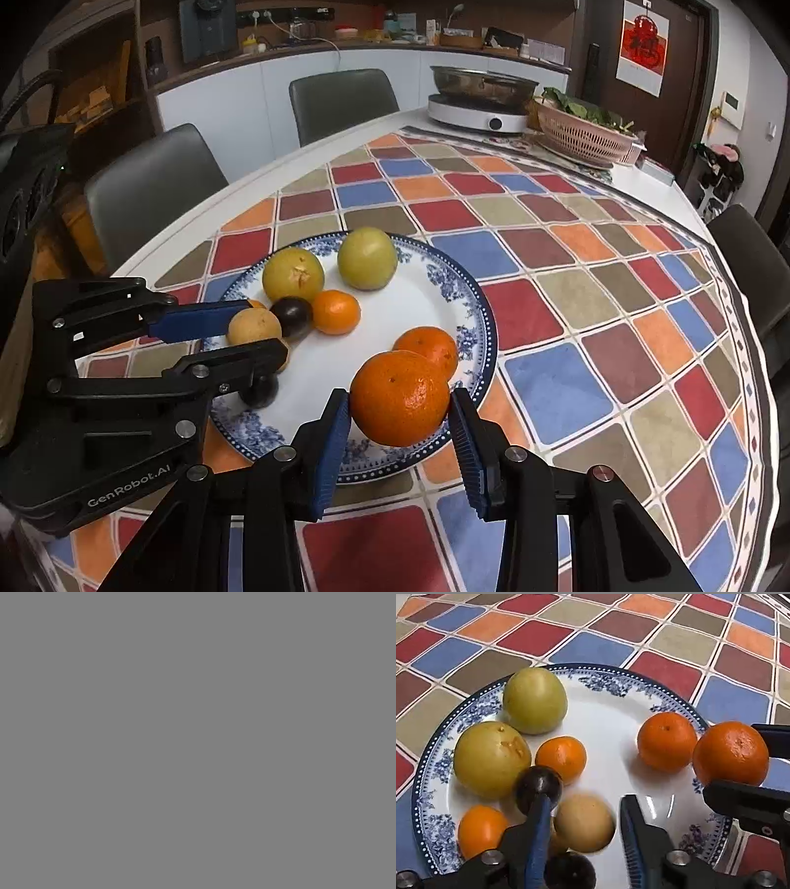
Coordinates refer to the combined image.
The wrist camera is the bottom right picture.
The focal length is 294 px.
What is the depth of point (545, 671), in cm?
20.8
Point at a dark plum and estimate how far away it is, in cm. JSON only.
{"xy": [570, 875], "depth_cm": 13.1}
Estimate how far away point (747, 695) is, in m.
0.252
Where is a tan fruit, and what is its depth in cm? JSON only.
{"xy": [583, 822], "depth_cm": 10.3}
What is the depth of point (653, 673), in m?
0.271
